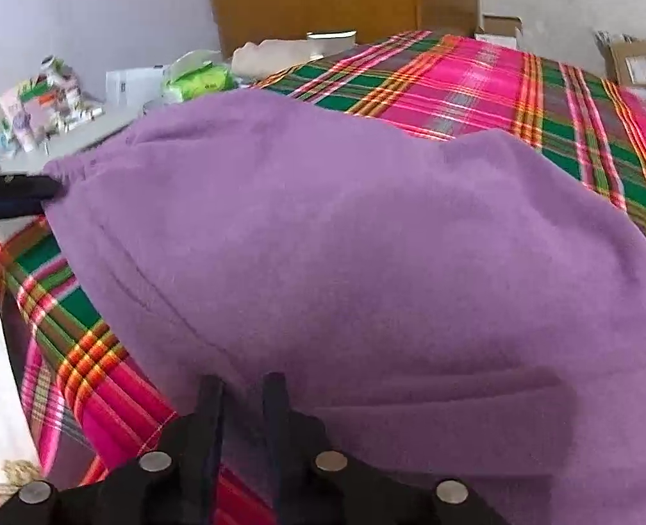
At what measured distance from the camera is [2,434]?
15.40 inches

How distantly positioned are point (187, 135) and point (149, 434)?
20.4 centimetres

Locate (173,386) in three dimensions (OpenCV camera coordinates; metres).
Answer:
(-0.058, 0.049, 0.142)

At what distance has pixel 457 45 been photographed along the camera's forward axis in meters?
0.560

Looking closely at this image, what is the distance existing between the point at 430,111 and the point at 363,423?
0.299 metres

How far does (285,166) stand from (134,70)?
1007 millimetres

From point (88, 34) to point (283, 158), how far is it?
47.10 inches

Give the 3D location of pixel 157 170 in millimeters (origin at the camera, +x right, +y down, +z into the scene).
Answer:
(-105, -61, 233)

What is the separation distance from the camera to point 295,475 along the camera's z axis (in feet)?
0.244

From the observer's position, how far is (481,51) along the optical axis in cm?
53.5

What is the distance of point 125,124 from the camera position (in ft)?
2.388

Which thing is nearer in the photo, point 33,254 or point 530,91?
point 33,254

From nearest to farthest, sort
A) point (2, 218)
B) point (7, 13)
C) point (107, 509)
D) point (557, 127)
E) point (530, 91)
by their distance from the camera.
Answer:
point (107, 509)
point (2, 218)
point (557, 127)
point (530, 91)
point (7, 13)

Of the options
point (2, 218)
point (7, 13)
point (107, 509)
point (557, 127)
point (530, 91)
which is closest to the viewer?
point (107, 509)

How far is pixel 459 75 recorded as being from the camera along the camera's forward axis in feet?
1.391

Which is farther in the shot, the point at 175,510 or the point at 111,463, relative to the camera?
the point at 111,463

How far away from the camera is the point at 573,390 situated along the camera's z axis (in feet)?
0.411

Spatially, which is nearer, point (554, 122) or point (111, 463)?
point (111, 463)

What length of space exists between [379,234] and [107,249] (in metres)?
0.142

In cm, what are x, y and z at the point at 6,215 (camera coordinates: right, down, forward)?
(-21.0, -3.5, 20.0)

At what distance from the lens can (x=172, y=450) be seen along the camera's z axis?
0.254 ft

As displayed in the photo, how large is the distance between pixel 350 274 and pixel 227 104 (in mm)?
175

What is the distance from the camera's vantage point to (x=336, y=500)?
0.225 ft
